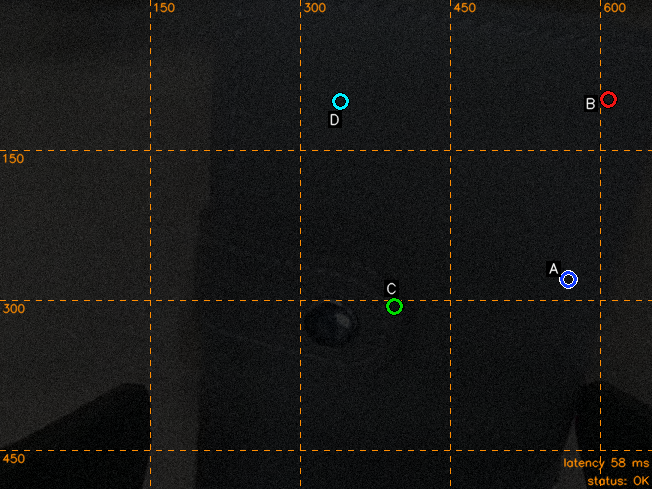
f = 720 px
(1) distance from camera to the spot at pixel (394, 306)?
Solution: It's roughly 0.128 m from the lens.
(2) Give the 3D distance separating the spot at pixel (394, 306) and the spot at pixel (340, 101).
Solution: Looks like 0.036 m.
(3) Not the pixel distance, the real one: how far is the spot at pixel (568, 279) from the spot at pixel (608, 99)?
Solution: ~0.031 m
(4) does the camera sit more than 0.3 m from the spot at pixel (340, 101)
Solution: No
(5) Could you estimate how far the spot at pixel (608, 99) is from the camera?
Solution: The camera is 0.117 m from the spot at pixel (608, 99).
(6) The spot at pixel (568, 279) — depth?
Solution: Its depth is about 0.127 m.
